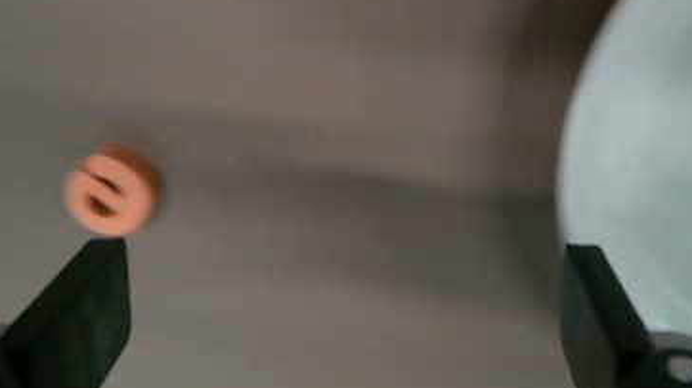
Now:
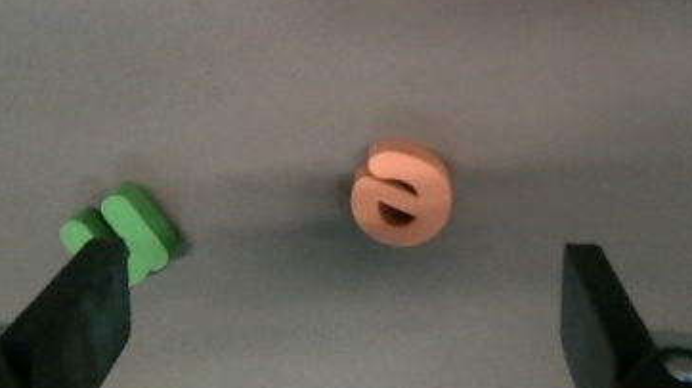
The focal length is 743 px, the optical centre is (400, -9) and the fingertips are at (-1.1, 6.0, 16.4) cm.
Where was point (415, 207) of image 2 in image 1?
[117, 203]
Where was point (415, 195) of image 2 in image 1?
[119, 195]
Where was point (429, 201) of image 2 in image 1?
[131, 201]
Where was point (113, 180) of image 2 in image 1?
out of view
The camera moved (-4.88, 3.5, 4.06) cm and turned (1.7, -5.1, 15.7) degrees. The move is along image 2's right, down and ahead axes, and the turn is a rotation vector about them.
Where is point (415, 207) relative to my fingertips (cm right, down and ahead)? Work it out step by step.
Match in image 1: (117, 203)
Lens distortion: small
With the camera's turn undone = (117, 203) rotated by (-1.7, 5.1, -15.7) degrees = (256, 280)
Shift in x = 256 - 415 = -159 px
Pixels from centre = 256 - 400 = -144 px
Depth = (focal length * move right - pixels from centre * move ahead) / shift = (743 * (-4.88) - (-144) * 4.06) / (-159) = (-3625.84 - (-584.64)) / (-159) = -3041.2 / (-159) = 19.1 cm
Right of the camera = (x - centre x) * depth / focal length = (415 - 400) * 19.1 / 743 = 0.4 cm
Down from the camera = (y - centre y) * depth / focal length = (207 - (-9)) * 19.1 / 743 = 5.6 cm
Offset = (right, down, depth) - fingertips = (0.4, 5.6, 19.1) - (-1.1, 6.0, 16.4) = (1.5, -0.4, 2.7) cm
Between the fingers? no
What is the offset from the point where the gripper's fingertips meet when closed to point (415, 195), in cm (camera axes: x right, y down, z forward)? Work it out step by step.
Match in image 1: (119, 195)
Lens distortion: small
With the camera's turn undone = (119, 195) rotated by (-1.7, 5.1, -15.7) degrees = (256, 272)
Shift in x = 256 - 415 = -159 px
Pixels from centre = 256 - 400 = -144 px
Depth = (focal length * move right - pixels from centre * move ahead) / shift = (743 * (-4.88) - (-144) * 4.06) / (-159) = (-3625.84 - (-584.64)) / (-159) = -3041.2 / (-159) = 19.1 cm
Right of the camera = (x - centre x) * depth / focal length = (415 - 400) * 19.1 / 743 = 0.4 cm
Down from the camera = (y - centre y) * depth / focal length = (195 - (-9)) * 19.1 / 743 = 5.2 cm
Offset = (right, down, depth) - fingertips = (0.4, 5.2, 19.1) - (-1.1, 6.0, 16.4) = (1.5, -0.8, 2.7) cm
Between the fingers? no
